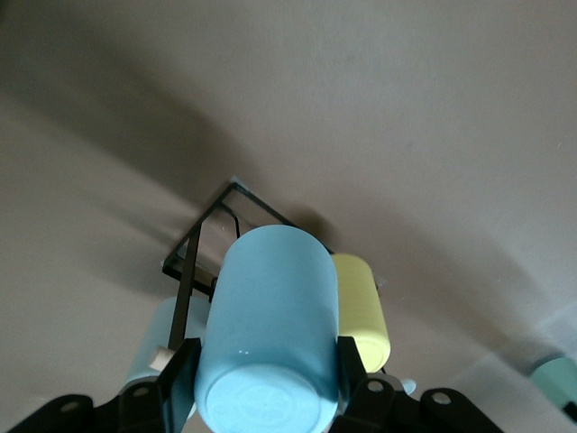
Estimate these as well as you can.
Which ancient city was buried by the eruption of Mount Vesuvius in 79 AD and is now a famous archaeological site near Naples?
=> Pompeii
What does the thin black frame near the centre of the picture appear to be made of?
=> Metal wire
Of pixel (318, 370) and pixel (50, 222), which lies nearer to the camera?
=> pixel (318, 370)
Would you say pixel (476, 234) or the blue cup at (269, 338) is farther from the camera?
=> pixel (476, 234)
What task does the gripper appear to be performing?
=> Handling cups on a rack
whats closer to the camera pixel (160, 383) or pixel (38, 261)
=> pixel (160, 383)
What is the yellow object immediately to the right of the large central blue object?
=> A cup
